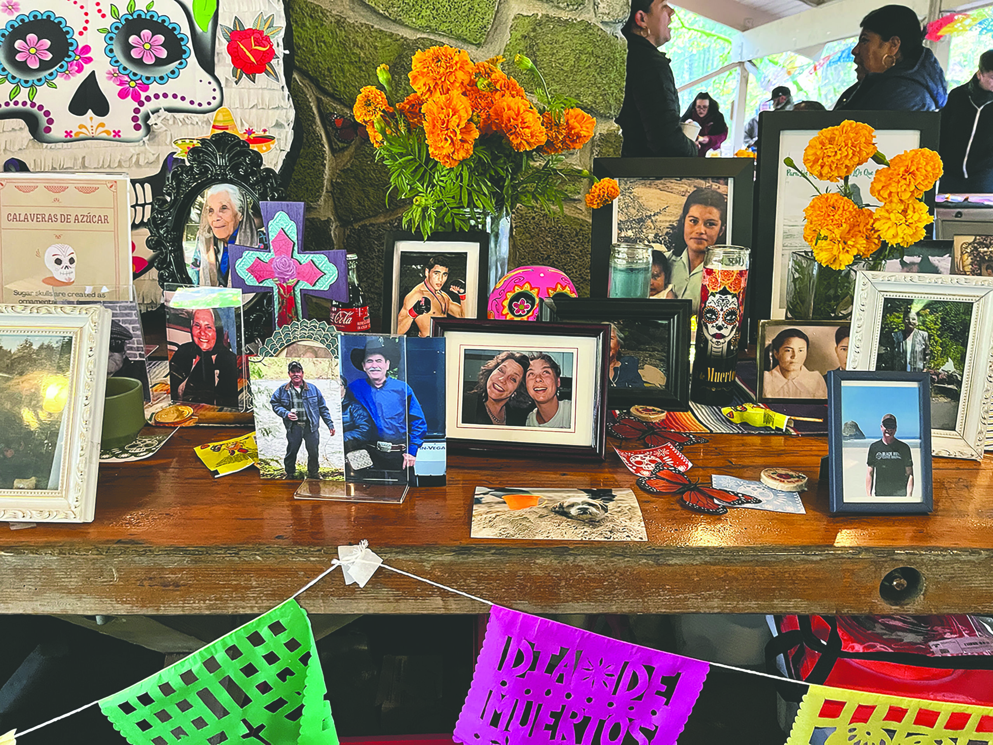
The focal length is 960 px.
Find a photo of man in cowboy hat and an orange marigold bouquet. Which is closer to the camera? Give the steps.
Photo of man in cowboy hat: at (387, 406), depth ≈ 101.9 cm
Orange marigold bouquet: at (474, 141), depth ≈ 114.3 cm
Compare the depths: 101.9 < 114.3
Closer to the camera: photo of man in cowboy hat
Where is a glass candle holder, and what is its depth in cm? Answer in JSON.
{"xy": [720, 325], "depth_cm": 122.5}
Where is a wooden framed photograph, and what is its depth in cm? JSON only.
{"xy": [800, 193], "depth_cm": 139.7}
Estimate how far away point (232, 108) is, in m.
1.424
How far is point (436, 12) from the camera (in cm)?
144.5
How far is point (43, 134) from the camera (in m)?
1.410
